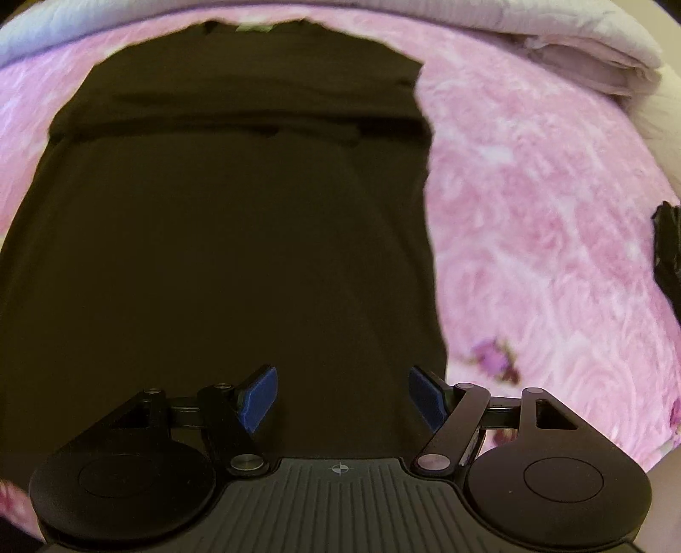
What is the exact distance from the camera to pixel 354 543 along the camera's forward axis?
34 millimetres

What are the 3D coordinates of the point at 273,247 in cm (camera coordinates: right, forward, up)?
(-4.7, 23.3, 3.0)

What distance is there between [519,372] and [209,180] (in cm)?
32.3

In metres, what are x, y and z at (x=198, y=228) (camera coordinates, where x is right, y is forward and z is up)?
(-0.112, 0.232, 0.049)

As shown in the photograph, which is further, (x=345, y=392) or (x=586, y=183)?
(x=586, y=183)

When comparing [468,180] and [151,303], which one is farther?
[468,180]

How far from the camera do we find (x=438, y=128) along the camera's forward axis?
309 mm

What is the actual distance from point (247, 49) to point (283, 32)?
8.1 centimetres

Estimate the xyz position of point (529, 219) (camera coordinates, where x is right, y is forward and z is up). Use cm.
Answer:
(21.6, 28.2, 7.5)

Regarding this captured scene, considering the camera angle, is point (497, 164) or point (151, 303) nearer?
point (151, 303)

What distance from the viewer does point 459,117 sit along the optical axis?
328mm

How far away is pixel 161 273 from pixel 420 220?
0.728 ft

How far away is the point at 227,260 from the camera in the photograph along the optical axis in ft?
0.74

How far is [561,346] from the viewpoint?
0.770ft

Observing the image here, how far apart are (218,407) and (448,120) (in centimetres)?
38.7

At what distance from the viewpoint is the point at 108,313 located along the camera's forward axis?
0.20 metres

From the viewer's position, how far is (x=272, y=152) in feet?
0.87

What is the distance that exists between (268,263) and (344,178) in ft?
0.35

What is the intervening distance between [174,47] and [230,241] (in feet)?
1.31

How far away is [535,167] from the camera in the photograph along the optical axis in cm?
32.2

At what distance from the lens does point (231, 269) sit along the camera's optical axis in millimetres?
224
